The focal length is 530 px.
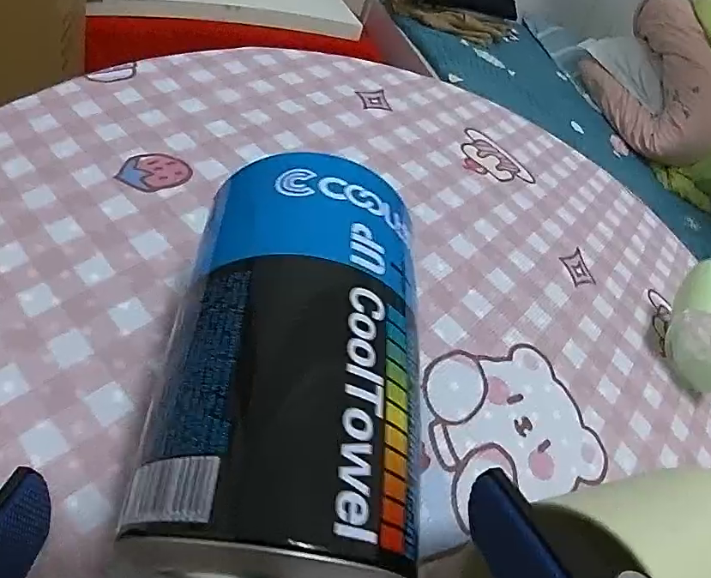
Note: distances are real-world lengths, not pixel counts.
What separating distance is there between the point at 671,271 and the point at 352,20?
1.180 meters

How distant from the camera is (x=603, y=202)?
1.129ft

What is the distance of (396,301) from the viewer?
0.125 metres

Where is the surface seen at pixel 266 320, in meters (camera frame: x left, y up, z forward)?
(0.018, -0.006, 0.107)

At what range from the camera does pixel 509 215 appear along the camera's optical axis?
28.5 cm

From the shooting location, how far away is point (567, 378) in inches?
8.71

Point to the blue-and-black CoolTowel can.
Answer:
(299, 387)

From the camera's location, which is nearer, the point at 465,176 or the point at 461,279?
the point at 461,279

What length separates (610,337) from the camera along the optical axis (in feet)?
0.826

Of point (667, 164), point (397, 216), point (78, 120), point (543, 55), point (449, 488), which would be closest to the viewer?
point (397, 216)

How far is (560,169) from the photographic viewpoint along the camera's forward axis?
350 millimetres

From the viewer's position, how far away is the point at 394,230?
14.1 cm

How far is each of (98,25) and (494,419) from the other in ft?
3.839

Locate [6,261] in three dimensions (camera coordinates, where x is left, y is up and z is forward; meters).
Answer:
(0.126, 0.012, 0.163)

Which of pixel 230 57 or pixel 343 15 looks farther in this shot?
pixel 343 15

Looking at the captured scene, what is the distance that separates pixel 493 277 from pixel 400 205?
0.106 metres

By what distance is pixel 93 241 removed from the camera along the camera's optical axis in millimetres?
182

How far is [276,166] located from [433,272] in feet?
0.357
